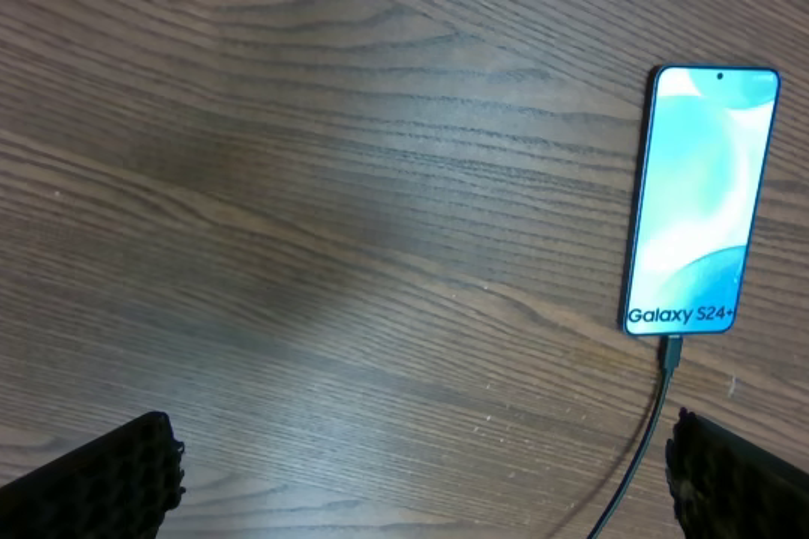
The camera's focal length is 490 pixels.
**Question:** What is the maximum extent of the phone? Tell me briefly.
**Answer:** close to 0.157 m

